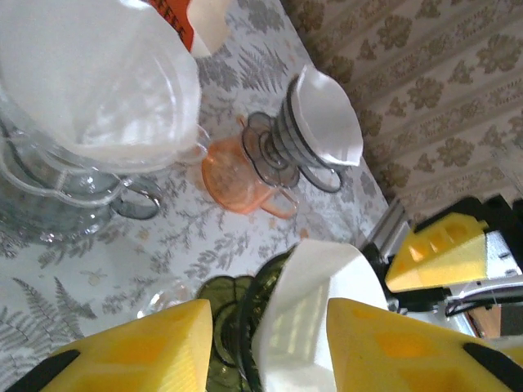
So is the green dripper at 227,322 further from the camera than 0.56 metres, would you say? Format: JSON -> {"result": false}
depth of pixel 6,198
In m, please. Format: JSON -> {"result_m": 0.230}
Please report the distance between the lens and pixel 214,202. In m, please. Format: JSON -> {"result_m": 0.406}
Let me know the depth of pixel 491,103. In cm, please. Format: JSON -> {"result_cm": 59.7}
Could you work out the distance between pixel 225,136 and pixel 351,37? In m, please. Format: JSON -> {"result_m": 0.437}
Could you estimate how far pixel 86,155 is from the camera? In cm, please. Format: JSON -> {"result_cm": 14.2}
